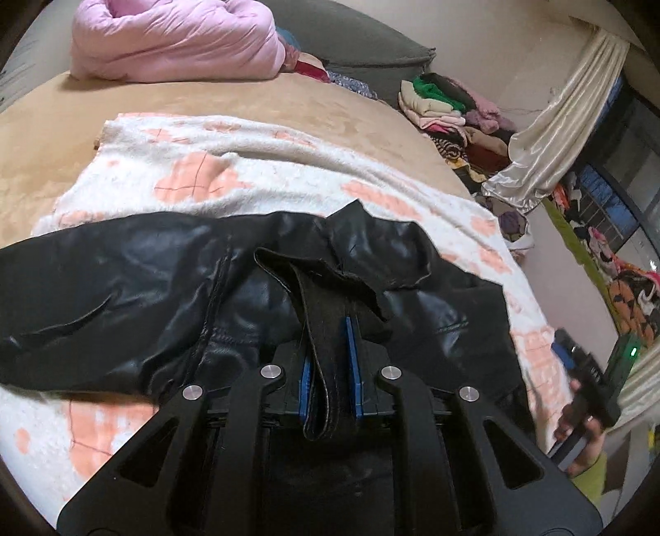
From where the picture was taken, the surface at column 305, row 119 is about 60.3cm away.
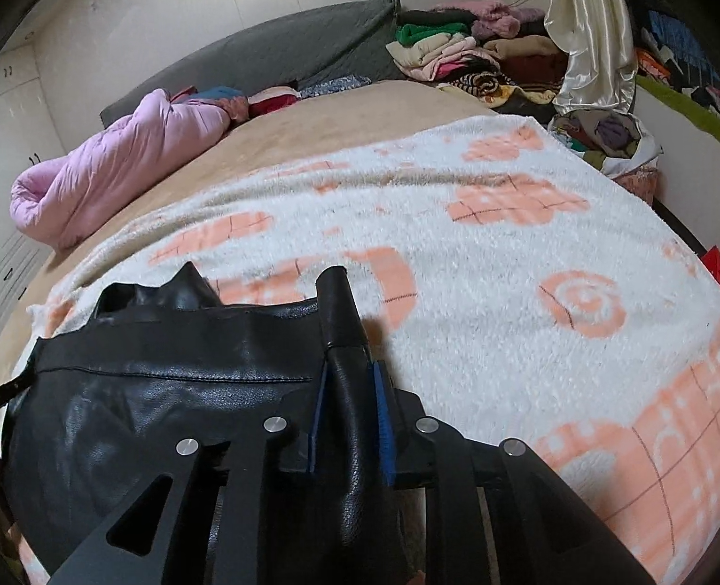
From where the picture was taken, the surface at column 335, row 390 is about 9.8cm away.
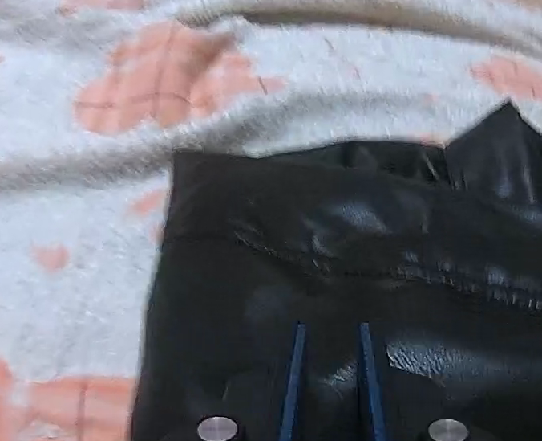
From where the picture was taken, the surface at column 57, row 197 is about 23.7cm away.
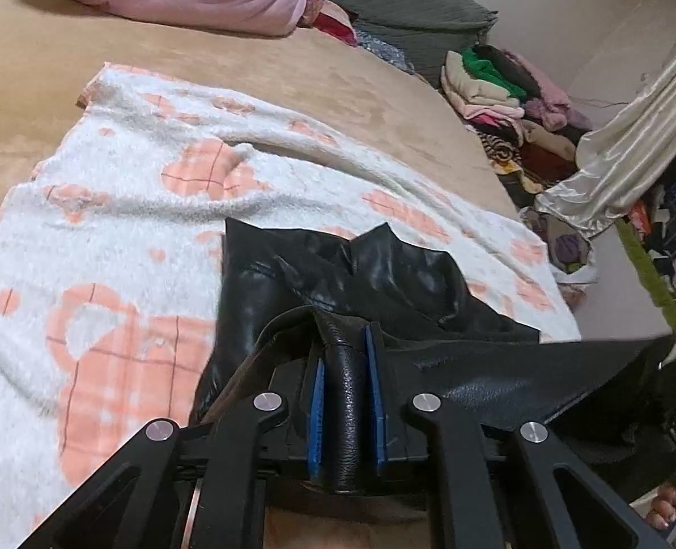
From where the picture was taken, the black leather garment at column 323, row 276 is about 32.4cm away.
